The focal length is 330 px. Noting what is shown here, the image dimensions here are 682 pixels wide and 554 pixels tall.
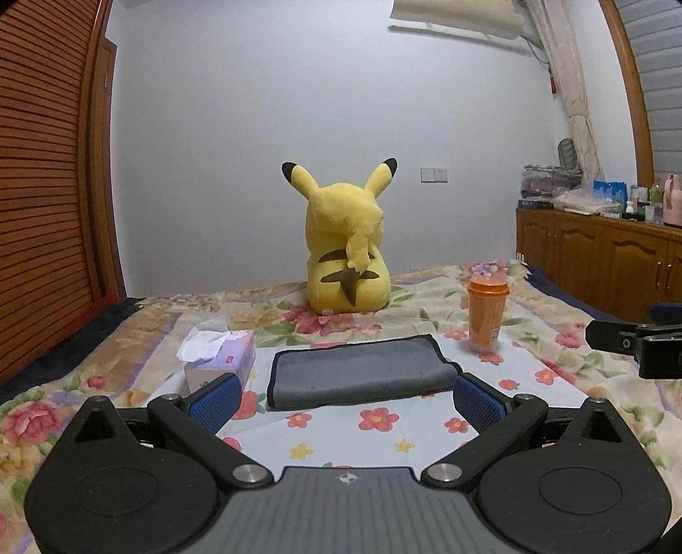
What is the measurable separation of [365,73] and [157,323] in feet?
5.57

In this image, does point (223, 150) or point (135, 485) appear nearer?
point (135, 485)

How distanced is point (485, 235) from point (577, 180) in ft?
2.35

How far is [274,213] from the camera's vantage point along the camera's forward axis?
1803 millimetres

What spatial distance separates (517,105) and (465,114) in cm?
43.1

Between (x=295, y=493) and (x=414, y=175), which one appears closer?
(x=295, y=493)

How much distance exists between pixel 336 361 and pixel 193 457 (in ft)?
1.68

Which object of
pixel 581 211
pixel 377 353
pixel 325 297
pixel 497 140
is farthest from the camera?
pixel 497 140

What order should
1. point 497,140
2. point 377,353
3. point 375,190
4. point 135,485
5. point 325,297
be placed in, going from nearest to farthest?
point 135,485 < point 377,353 < point 325,297 < point 375,190 < point 497,140

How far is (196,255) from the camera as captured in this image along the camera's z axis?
180.6 centimetres

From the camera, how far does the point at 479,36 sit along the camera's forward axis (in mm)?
1643

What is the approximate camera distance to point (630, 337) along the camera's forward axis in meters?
0.13

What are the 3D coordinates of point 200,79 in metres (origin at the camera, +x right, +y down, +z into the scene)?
(-0.830, -1.181, 1.568)

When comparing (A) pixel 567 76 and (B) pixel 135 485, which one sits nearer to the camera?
(B) pixel 135 485

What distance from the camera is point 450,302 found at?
3.012 feet

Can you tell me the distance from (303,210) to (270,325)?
3.624 ft

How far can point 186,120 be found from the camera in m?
1.62

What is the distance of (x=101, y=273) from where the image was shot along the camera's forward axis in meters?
0.83

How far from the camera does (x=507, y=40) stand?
164.4 cm

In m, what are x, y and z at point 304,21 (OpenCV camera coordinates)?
(-0.230, -1.559, 1.552)

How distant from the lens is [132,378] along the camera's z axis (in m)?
0.54

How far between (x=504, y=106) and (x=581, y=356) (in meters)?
1.87

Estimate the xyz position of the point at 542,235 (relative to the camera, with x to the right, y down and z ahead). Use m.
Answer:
(1.178, -0.266, 1.677)
